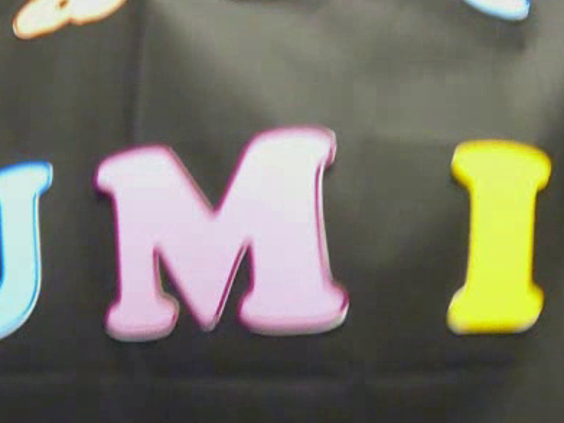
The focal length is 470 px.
Query: Depth estimate for the surface at (473, 113), please.
Result: About 28 inches from the camera.
Query: Any idea how far the surface at (188, 215) is from the surface at (507, 296)?
Result: Around 20 inches.
Query: Not the pixel distance, the real one: how far is the surface at (473, 113) from the surface at (81, 162)?
Result: That's roughly 25 inches.
Query: Need depth of the surface at (169, 110) from the camera.
Result: Roughly 29 inches.
Query: How much distance separates the camera from the surface at (110, 325)?
Result: Close to 26 inches.
Query: What is the depth value of the surface at (81, 162)?
Result: Looks like 28 inches.
Query: how far is it the surface at (110, 325) to the surface at (401, 18)
Result: Close to 30 inches.
